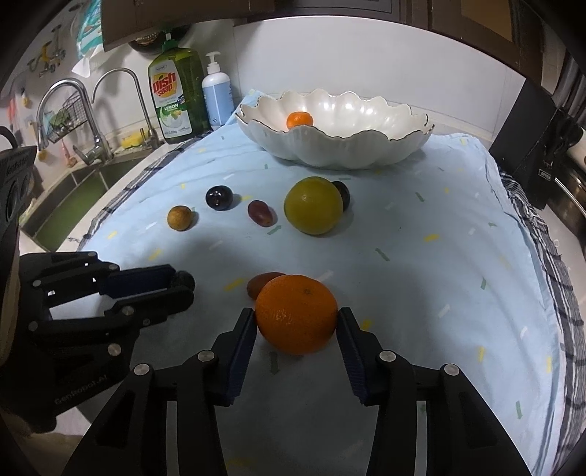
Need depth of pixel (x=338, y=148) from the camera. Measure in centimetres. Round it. 21cm from the camera.
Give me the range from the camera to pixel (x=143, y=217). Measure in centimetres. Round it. The depth is 22cm.
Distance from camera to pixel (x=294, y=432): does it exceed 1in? yes
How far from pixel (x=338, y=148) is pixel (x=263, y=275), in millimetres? 146mm
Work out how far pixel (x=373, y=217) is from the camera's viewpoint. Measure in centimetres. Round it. 20cm from the camera.
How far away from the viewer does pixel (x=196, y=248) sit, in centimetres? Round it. 19cm from the camera.
